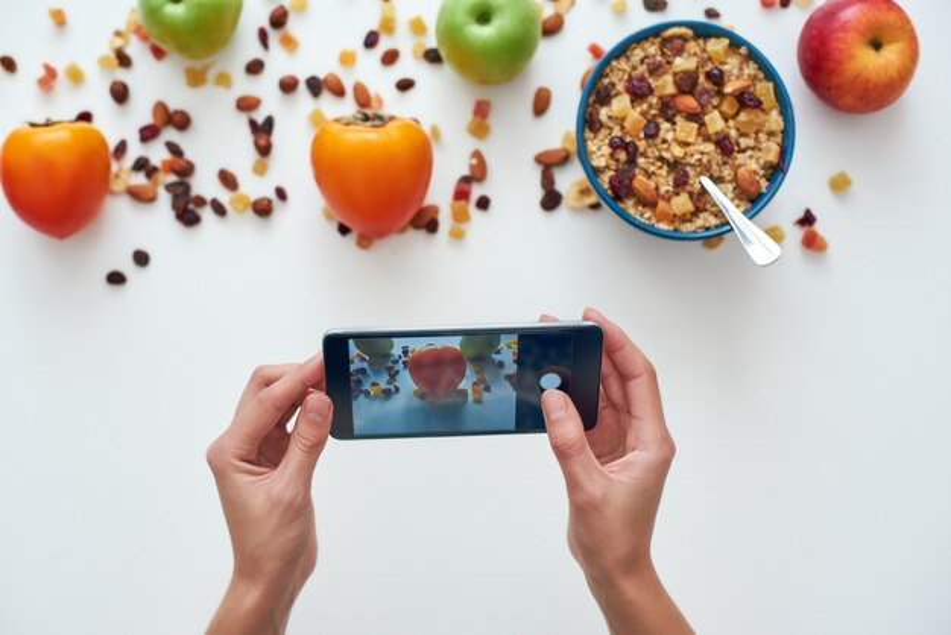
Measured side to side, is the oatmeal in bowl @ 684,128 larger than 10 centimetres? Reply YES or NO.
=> YES
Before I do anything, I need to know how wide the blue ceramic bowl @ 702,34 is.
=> 14.4 centimetres
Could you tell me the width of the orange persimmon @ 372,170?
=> 8.2 centimetres
